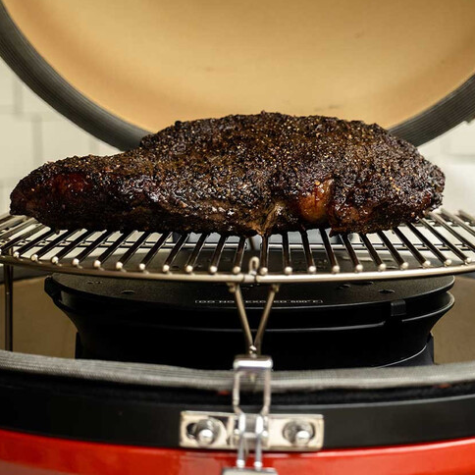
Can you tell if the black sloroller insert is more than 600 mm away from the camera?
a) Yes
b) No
a)
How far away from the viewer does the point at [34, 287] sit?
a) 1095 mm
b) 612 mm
a)
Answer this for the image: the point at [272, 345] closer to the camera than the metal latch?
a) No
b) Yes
a)
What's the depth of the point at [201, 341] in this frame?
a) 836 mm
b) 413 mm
a)
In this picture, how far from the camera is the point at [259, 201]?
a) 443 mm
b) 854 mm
b)
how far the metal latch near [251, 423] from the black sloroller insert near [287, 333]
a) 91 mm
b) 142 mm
b)
